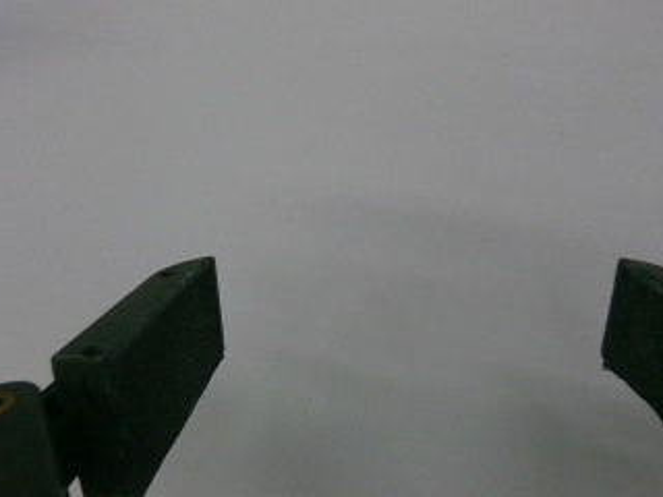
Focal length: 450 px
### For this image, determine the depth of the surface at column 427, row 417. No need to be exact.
It's about 11cm away.

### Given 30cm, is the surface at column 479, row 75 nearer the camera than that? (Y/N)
Y.

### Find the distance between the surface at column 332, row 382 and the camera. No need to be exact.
Close to 12cm.

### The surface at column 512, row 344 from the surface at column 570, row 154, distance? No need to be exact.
roughly 9cm

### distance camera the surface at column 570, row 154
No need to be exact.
Depth: 17cm.

